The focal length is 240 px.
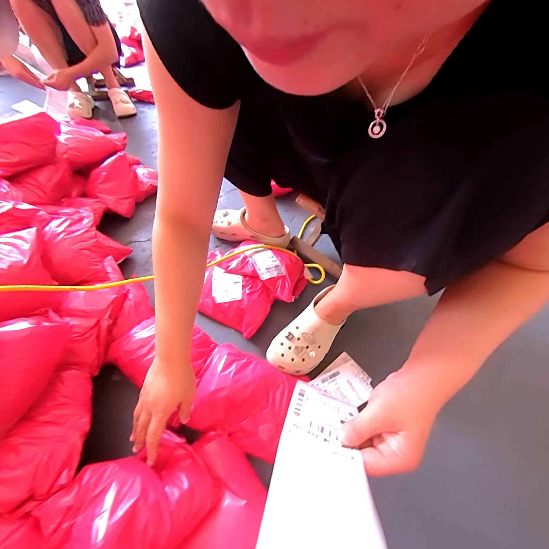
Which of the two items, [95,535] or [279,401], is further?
[279,401]

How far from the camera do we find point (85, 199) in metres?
0.696

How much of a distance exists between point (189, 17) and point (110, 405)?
624 mm

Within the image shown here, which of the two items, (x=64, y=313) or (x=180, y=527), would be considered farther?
(x=64, y=313)

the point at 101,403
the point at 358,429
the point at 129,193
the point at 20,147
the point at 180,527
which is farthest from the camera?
the point at 129,193

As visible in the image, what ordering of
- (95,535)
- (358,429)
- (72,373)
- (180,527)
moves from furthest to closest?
(72,373), (180,527), (95,535), (358,429)

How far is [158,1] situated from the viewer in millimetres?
173

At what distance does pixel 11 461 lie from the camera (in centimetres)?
31.7

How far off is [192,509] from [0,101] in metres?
2.308

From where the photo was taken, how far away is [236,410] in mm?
427

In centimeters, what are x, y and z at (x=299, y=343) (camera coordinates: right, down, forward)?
(5.2, 14.4, 49.5)

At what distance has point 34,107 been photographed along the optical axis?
1.227m

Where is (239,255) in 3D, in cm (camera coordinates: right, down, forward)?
(-9.0, -4.9, 61.1)

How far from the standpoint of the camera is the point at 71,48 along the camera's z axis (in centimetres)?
110.5

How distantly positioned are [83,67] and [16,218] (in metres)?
1.168

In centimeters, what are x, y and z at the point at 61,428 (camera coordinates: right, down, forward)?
(-32.5, 23.4, 35.9)

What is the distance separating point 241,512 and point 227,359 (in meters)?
0.223

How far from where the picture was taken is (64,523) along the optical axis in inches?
11.58

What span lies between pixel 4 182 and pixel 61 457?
555mm

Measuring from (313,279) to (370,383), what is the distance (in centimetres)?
28.5

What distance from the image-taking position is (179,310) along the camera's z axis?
0.355 metres

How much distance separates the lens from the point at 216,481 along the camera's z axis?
369 millimetres

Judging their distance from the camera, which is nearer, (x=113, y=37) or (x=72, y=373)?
(x=72, y=373)
